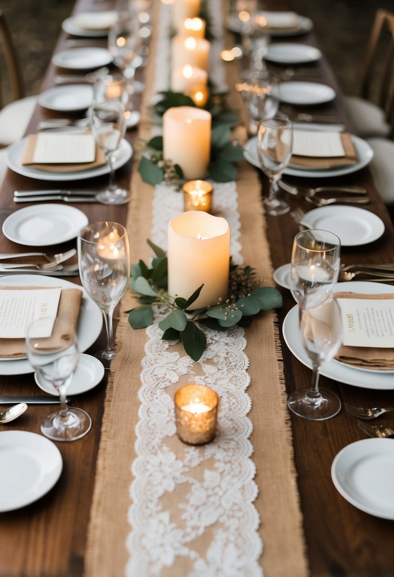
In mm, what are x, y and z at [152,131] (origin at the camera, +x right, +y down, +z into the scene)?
(-137, -486, 1881)

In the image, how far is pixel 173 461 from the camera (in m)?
0.85

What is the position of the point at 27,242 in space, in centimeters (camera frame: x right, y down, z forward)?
(-37, -10, 133)

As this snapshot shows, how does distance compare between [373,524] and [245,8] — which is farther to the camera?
[245,8]

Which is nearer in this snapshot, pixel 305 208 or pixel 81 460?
pixel 81 460

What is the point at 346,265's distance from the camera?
4.26 ft

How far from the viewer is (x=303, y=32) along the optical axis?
2.69 metres

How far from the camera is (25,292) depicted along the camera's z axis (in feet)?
3.64

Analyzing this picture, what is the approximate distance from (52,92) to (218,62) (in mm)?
677

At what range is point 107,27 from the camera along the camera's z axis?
2623 millimetres

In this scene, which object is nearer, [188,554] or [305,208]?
[188,554]

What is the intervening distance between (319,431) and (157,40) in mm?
2109

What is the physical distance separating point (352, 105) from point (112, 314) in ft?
6.88

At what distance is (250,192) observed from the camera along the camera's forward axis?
62.7 inches

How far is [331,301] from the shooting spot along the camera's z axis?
95 centimetres

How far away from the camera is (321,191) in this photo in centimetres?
158

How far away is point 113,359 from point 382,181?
1488 millimetres

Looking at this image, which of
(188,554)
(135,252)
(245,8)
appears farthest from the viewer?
(245,8)

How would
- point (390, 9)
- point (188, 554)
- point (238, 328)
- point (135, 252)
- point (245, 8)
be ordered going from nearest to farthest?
point (188, 554)
point (238, 328)
point (135, 252)
point (245, 8)
point (390, 9)

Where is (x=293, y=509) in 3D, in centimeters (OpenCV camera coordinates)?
(13, 29, 80)

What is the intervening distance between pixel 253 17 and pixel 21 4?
13.7 feet

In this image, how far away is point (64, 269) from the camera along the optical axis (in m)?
1.26

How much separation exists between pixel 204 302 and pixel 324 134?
857 millimetres
